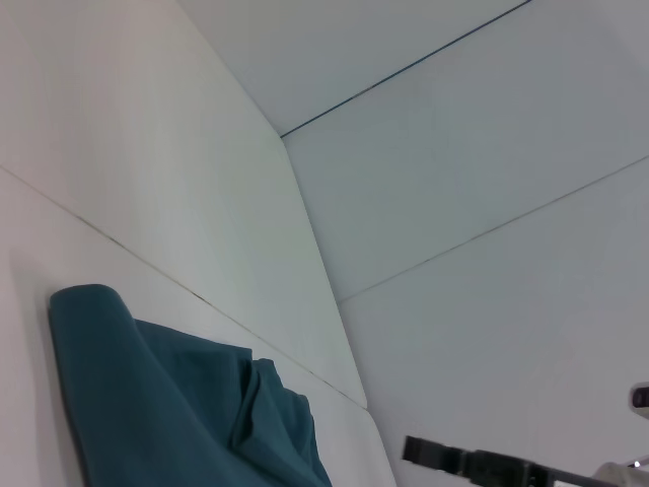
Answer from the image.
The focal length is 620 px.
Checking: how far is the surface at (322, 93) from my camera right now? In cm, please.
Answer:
116.6 cm
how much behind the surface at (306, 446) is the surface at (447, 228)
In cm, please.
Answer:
43.2 cm
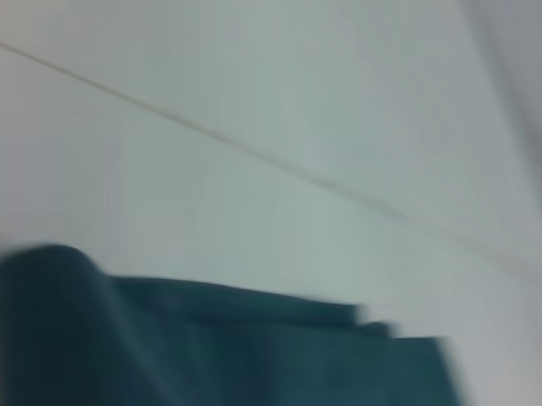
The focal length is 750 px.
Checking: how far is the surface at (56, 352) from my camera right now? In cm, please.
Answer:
27.5 cm
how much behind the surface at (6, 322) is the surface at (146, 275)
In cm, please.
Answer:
7.6 cm
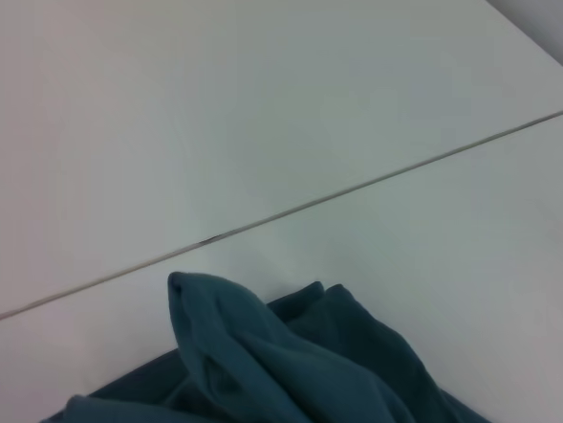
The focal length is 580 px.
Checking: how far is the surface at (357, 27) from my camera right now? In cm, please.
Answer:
59.2 cm
